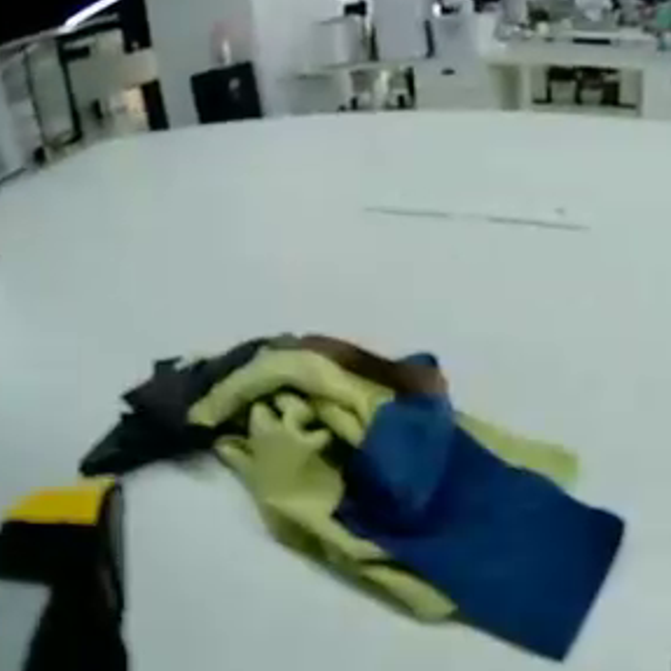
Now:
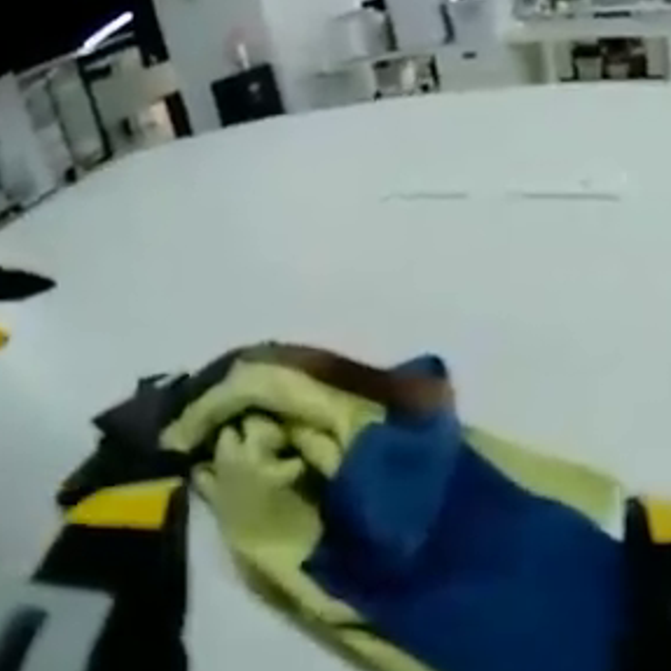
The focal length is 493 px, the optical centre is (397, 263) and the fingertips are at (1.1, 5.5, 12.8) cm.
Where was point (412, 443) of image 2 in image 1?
[419, 420]
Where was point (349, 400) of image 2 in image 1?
[365, 384]
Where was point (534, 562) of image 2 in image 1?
[516, 516]
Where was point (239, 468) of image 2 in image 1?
[276, 437]
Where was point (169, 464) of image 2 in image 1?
[193, 437]
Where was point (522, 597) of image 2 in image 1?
[507, 541]
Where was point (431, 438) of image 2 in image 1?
[432, 417]
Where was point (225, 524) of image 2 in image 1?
[254, 485]
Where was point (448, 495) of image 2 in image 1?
[448, 462]
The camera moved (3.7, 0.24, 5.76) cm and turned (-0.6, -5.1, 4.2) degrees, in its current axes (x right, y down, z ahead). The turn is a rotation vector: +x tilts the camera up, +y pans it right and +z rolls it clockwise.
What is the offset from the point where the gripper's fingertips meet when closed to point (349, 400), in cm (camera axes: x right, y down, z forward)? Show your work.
In image 1: (365, 384)
Lens distortion: small
Corrected for the turn = (365, 384) rotated by (0.6, 5.1, -4.2) degrees = (418, 379)
Shift in x = 418 - 349 = 69 px
Pixels from centre = 418 - 397 = 21 px
Depth = (focal length * move right - pixels from centre * move ahead) / shift = (493 * 3.7 - 21 * 5.76) / 69 = (1824.1 - 120.96) / 69 = 1703.14 / 69 = 24.7 cm
Right of the camera ≈ -2.5 cm
Down from the camera ≈ 7.1 cm
Offset = (right, down, depth) - fingertips = (-2.5, 7.1, 24.7) - (1.1, 5.5, 12.8) = (-3.6, 1.6, 11.9) cm
Between the fingers? no
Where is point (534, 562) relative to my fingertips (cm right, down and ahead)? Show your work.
In image 1: (516, 516)
Lens distortion: too large to triangulate
Depth ≈ 17.4 cm
Right of the camera ≈ 5.8 cm
Down from the camera ≈ 12.6 cm
Offset = (right, down, depth) - fingertips = (5.8, 12.6, 17.4) - (1.1, 5.5, 12.8) = (4.7, 7.1, 4.6) cm
Between the fingers? no
